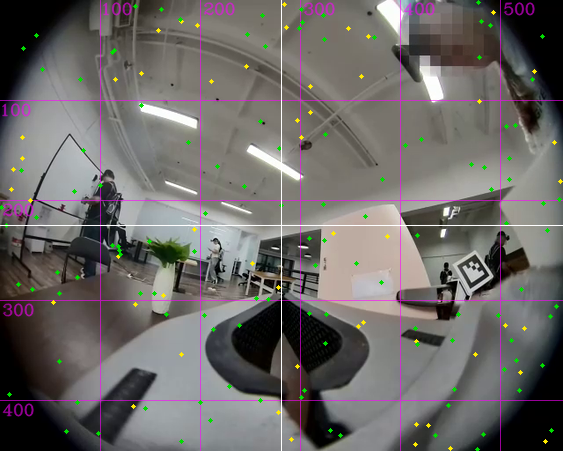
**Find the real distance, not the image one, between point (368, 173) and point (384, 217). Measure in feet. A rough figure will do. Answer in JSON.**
{"value_ft": 10}

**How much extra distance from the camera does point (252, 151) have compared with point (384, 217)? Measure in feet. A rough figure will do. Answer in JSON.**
{"value_ft": 6}

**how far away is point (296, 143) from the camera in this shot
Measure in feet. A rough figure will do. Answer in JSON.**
{"value_ft": 9}

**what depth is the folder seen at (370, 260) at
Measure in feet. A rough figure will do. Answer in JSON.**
{"value_ft": 1}

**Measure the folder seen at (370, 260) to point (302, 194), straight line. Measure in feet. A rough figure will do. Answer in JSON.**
{"value_ft": 15}

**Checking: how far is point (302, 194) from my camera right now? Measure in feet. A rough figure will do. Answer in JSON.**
{"value_ft": 15}

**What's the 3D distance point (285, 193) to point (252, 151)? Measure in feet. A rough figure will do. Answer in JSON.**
{"value_ft": 9}

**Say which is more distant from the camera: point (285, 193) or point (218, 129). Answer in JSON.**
{"value": "point (285, 193)"}

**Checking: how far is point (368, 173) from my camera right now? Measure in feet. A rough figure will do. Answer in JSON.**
{"value_ft": 9}

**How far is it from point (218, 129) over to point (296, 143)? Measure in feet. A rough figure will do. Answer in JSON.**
{"value_ft": 6}

